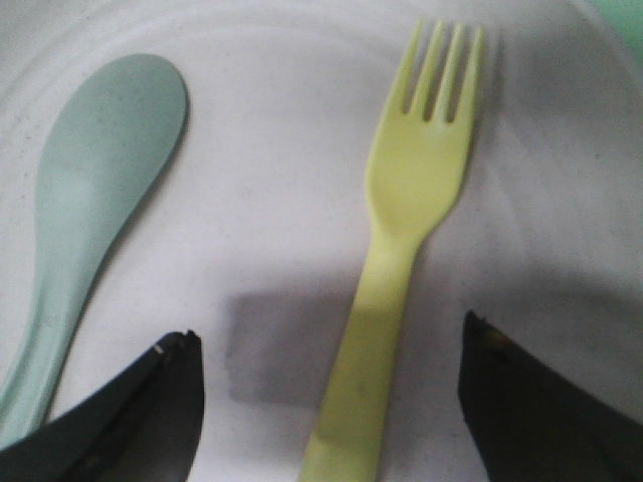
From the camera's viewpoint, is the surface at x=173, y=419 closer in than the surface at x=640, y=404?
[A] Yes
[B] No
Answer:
[A]
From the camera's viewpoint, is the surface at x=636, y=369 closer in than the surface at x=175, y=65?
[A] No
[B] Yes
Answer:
[B]
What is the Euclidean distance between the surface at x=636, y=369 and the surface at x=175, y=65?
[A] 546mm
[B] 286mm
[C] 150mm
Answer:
[C]
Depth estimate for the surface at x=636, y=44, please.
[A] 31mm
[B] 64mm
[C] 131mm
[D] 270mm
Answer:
[C]
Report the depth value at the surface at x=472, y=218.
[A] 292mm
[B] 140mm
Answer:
[B]
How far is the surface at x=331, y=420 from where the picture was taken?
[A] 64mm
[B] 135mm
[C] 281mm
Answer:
[B]
